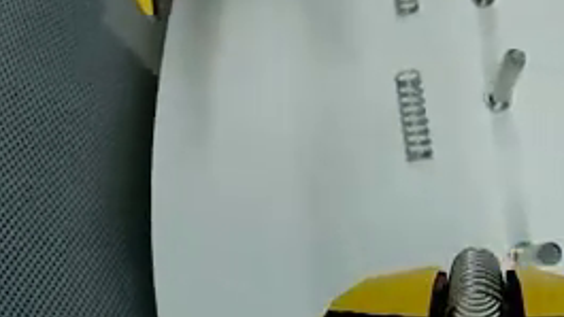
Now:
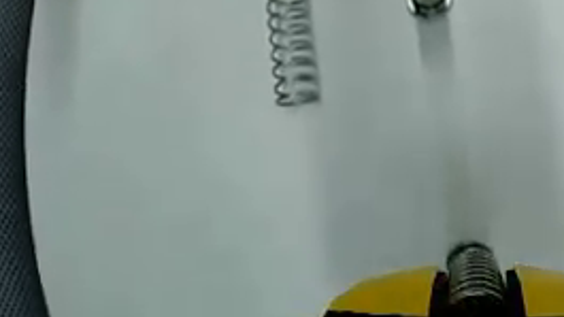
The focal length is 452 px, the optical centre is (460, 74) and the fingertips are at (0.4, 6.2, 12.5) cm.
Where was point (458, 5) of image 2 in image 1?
[515, 103]
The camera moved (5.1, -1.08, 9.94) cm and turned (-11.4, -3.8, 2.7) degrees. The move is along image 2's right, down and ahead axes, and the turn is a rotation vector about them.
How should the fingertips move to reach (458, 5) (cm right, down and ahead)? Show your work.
In image 1: (515, 103)
Lens distortion: small
Without the rotation = (515, 103) rotated by (11.4, 3.8, -2.7) degrees = (546, 9)
Parallax in x = 546 − 458 = 88 px
Pixels from centre = 546 − 460 = 86 px
Depth = (focal length × move right − pixels from centre × move ahead) / parallax = (452 × 5.1 − 86 × 9.94) / 88 = (2305.2 − 854.84) / 88 = 1450.36 / 88 = 16.5 cm
Right of the camera = (x − centre x) × depth / focal length = (458 − 460) × 16.5 / 452 = -0.1 cm
Down from the camera = (y − centre y) × depth / focal length = (5 − 74) × 16.5 / 452 = -2.5 cm
From the fingertips = (right, down, depth) − fingertips = (-0.1, -2.5, 16.5) − (0.4, 6.2, 12.5) = (-0.5, -8.7, 4.0) cm
Between the fingers? no
